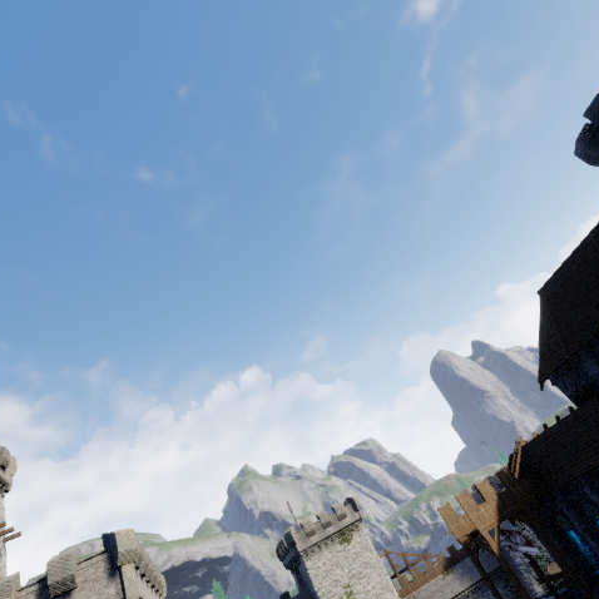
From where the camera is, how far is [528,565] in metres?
53.9

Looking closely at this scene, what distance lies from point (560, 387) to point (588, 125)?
1814 cm

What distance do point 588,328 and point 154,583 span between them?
1483 inches

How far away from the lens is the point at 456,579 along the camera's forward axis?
55.3 m

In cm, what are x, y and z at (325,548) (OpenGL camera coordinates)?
(333, -3347, -5504)

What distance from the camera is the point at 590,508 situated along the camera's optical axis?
2758cm

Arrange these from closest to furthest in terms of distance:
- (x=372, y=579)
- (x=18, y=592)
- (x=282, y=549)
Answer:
(x=18, y=592) → (x=372, y=579) → (x=282, y=549)

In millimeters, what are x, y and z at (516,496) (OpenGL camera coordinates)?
(15164, -13777, -28868)

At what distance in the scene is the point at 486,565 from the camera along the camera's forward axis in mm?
55952

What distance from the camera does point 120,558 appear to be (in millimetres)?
23710

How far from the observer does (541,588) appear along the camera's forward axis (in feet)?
172

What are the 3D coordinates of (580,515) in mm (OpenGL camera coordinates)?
(19161, -14724, -28312)

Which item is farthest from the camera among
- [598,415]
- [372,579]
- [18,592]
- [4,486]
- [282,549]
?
[282,549]

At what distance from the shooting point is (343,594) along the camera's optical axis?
171 ft

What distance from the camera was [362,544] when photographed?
5606 cm

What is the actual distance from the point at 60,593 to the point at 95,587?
5.80 feet

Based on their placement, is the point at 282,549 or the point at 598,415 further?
the point at 282,549

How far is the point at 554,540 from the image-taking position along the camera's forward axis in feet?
99.4

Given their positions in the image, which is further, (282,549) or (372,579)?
(282,549)

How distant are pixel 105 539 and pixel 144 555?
5.32 m

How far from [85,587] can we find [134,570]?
8.56 feet

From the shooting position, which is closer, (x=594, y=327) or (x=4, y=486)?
(x=594, y=327)

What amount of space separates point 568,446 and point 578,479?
207 centimetres
